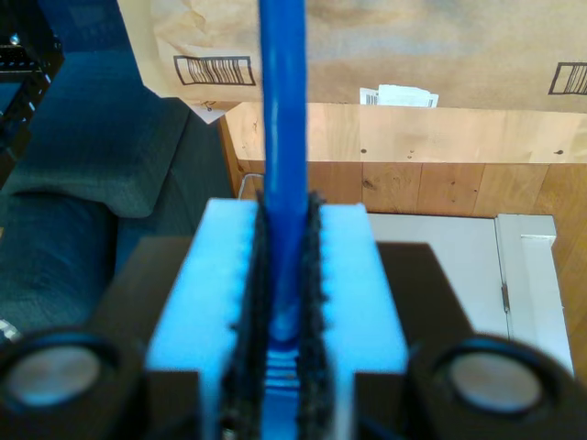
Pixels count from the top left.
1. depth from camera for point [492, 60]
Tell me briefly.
From the lens, point [492, 60] is about 50.3 centimeters away.
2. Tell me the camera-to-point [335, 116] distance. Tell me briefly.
In this image, the depth of point [335, 116] is roughly 69.7 centimeters.
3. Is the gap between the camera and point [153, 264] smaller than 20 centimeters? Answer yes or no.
Yes.
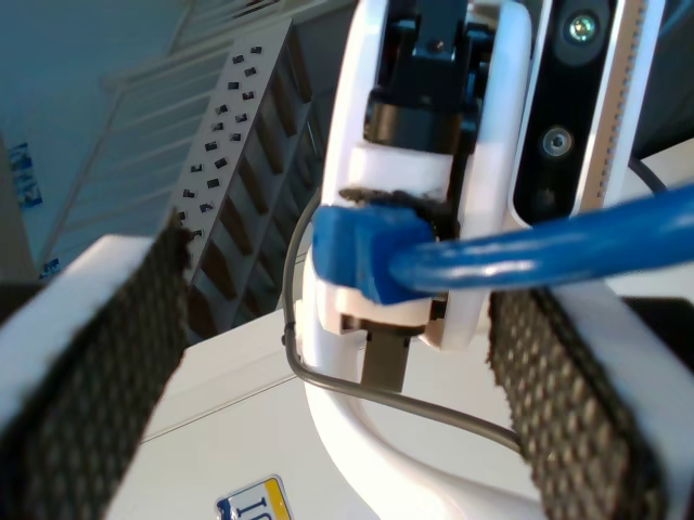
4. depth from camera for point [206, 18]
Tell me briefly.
From the lens, point [206, 18] is about 265.8 centimeters away.
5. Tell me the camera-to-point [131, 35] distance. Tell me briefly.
In this image, the depth of point [131, 35] is roughly 279.2 centimeters.
